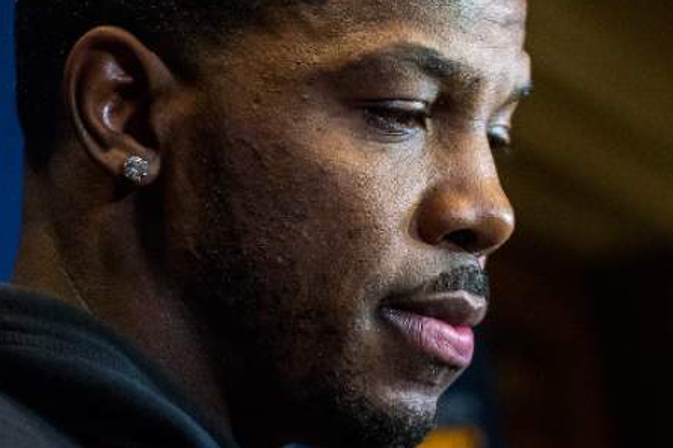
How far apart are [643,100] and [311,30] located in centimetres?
370

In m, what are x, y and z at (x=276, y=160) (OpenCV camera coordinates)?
(-0.03, -0.04, 0.97)

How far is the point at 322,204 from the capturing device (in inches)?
38.1

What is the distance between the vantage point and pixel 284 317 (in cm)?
97

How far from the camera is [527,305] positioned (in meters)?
4.98

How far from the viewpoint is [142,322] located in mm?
982

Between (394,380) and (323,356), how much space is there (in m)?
0.04

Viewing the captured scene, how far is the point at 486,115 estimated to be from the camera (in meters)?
1.02

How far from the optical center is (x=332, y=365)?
3.17 feet

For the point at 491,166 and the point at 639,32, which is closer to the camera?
the point at 491,166

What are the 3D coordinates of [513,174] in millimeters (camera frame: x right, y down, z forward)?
(468, -132, 4573)

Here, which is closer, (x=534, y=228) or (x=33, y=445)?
(x=33, y=445)

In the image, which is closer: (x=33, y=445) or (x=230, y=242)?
(x=33, y=445)

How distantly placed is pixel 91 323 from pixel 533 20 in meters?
3.18

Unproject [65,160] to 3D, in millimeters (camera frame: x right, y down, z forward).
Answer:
(-156, -36, 1021)

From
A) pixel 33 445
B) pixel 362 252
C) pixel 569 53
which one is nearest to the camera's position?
pixel 33 445

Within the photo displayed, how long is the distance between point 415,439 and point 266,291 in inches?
4.7

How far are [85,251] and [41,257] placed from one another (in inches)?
1.2

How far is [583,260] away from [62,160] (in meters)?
4.40

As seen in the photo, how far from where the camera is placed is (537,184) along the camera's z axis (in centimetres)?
473

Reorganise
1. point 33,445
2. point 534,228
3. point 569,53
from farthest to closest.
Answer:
1. point 534,228
2. point 569,53
3. point 33,445

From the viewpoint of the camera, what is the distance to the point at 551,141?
4523 millimetres

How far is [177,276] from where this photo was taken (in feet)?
3.22
